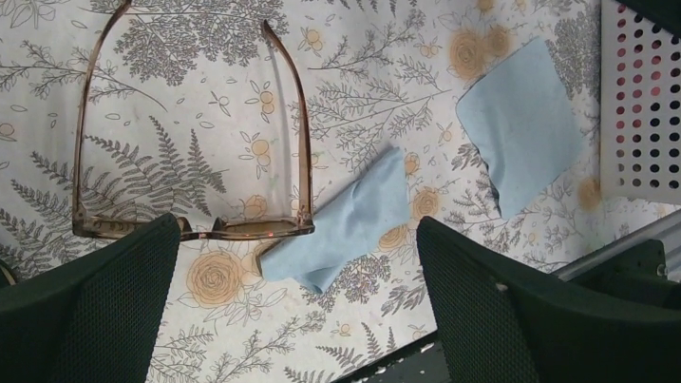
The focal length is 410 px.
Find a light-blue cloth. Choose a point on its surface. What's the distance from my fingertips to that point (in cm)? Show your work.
Where the fingertips would meet: pixel (299, 223), depth ≈ 14.9 cm
Light-blue cloth: pixel (368, 209), depth ≈ 32.0 cm
Ahead = object depth − fingertip depth = 32.0 − 14.9 = 17.1 cm
Right of the fingertips ≈ 5.2 cm
Down from the fingertips ≈ 1.1 cm
Distance = √(ahead² + right² + down²) = √(17.1² + 5.2² + 1.1²) = 17.9 cm
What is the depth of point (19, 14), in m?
0.239
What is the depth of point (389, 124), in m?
0.340
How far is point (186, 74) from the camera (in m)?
0.277
